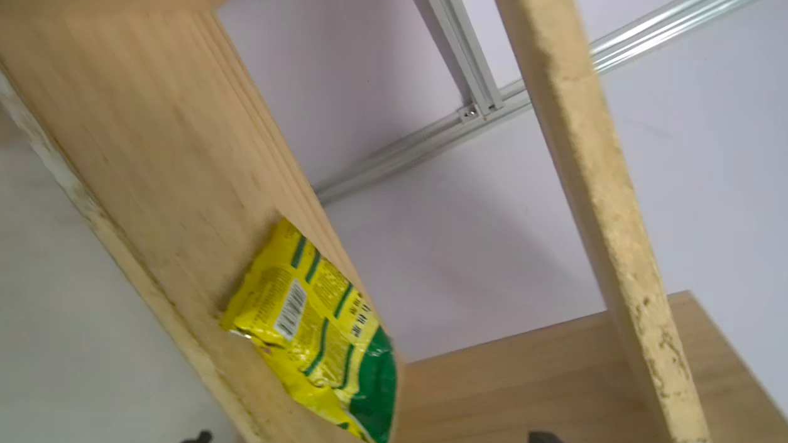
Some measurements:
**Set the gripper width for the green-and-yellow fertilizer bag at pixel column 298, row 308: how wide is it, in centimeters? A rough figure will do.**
roughly 8 cm

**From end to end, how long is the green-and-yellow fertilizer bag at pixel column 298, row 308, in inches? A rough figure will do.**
It's 5 in long.

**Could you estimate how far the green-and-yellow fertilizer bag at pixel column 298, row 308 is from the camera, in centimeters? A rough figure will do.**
27 cm or so.

